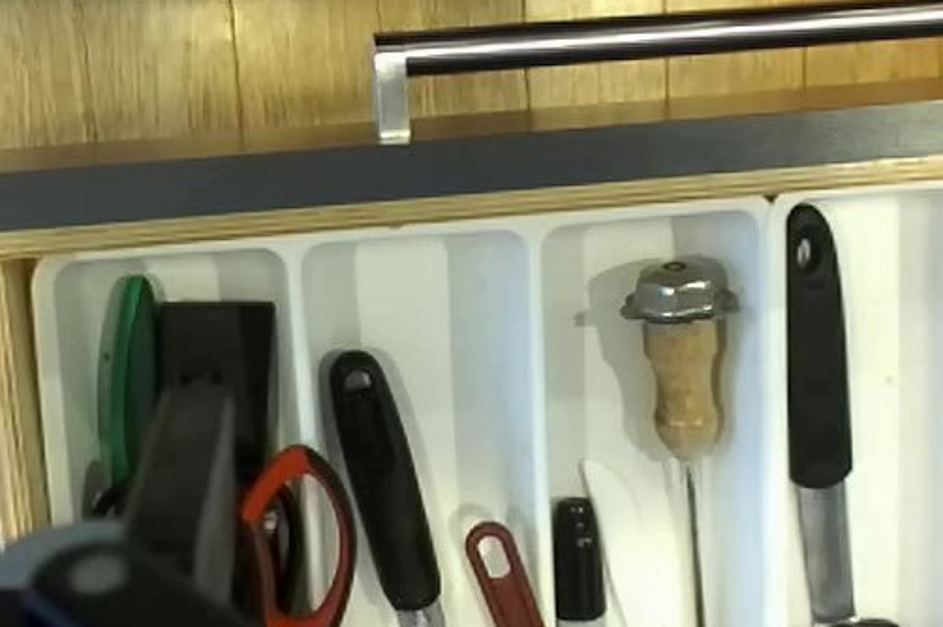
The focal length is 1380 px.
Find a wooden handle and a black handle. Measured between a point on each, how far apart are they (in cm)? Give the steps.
Wooden handle: at (680, 346), depth ~ 55.1 cm
Black handle: at (372, 440), depth ~ 56.8 cm
Gap in the image plane ~ 12.9 cm
Depth gap = 56.8 - 55.1 = 1.7 cm
Total distance = sqrt(gap in the image plane**2 + depth gap**2) = sqrt(12.9**2 + 1.7**2) = 13.0 cm
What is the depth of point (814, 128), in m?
0.468
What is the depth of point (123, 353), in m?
0.563
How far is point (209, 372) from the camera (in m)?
0.571
